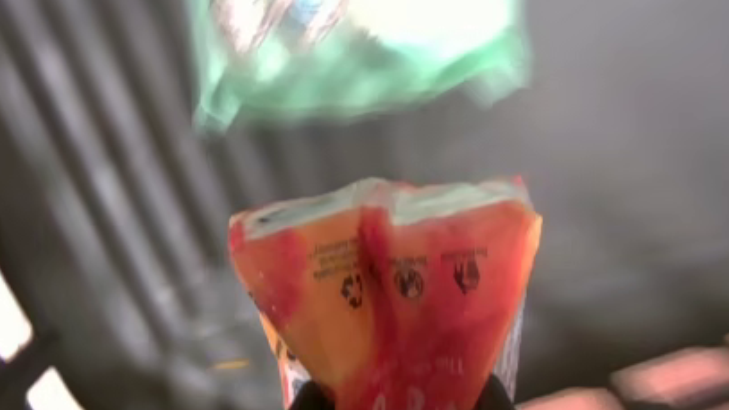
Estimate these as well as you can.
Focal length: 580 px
Judging by eye, the floppy orange-and-red foil pouch at (387, 294) is 8 cm from the camera.
The camera is separated from point (706, 68) by 15 cm.
Going straight from point (706, 68) to the floppy orange-and-red foil pouch at (387, 294) covers 12 cm.
Of point (188, 333) and point (34, 398), the one nearer the lens is point (34, 398).
The range from the camera to point (579, 122) is 16 cm.
